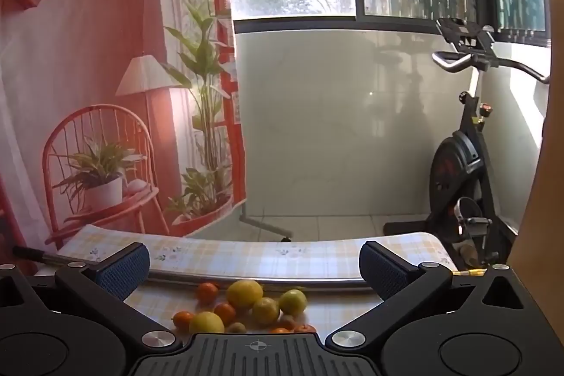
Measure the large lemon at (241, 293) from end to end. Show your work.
Actual size ≈ 5.9 cm
Opposite edges: (230, 303), (257, 282)
Size in the image = √((257 − 230)² + (303 − 282)²) = 34 px
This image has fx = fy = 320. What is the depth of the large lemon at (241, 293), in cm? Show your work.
Depth = focal length × actual size / size in the image = 320 × 5.9 / 34 = 55.5 cm
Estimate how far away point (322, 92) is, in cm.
150.7
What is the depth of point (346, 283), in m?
0.54
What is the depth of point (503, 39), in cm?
116.3
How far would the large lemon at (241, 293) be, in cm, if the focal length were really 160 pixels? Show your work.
Depth = focal length × actual size / size in the image = 160 × 5.9 / 34 = 27.8 cm
